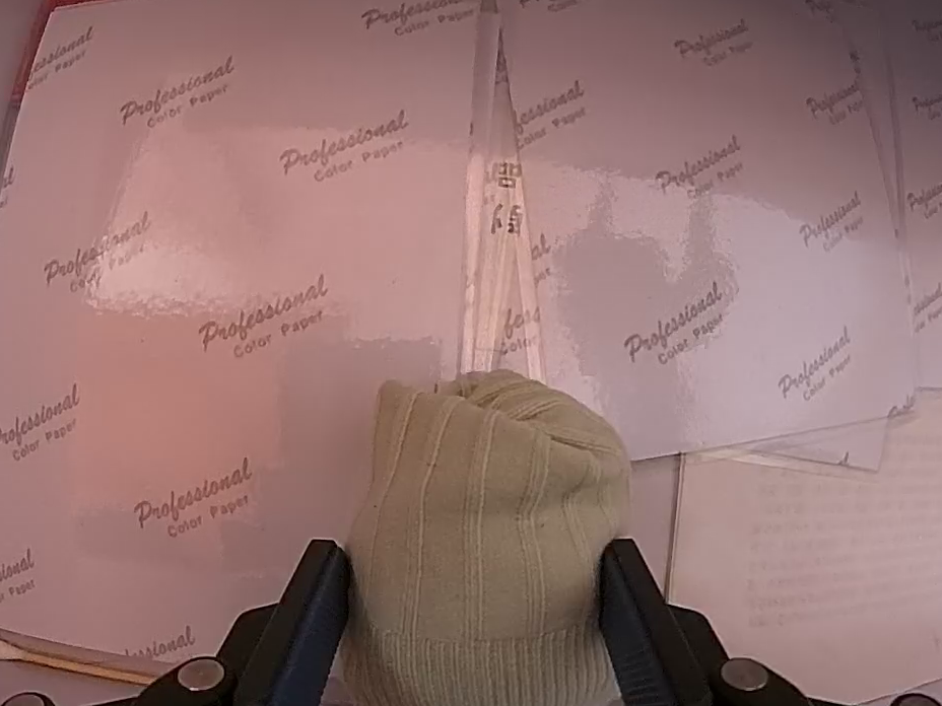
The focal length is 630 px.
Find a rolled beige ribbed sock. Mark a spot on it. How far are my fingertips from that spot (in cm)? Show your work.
Where the fingertips would meet: at (467, 538), depth ≈ 13.1 cm
Rolled beige ribbed sock: at (488, 562), depth ≈ 10.7 cm
Ahead = object depth - fingertip depth = 10.7 - 13.1 = -2.4 cm
Right of the fingertips ≈ 0.4 cm
Down from the fingertips ≈ -0.2 cm
Total distance = √(ahead² + right² + down²) = √((-2.4)² + 0.4² + (-0.2)²) = 2.4 cm
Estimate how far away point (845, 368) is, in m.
0.16
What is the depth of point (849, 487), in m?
0.16
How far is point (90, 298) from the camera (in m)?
0.13
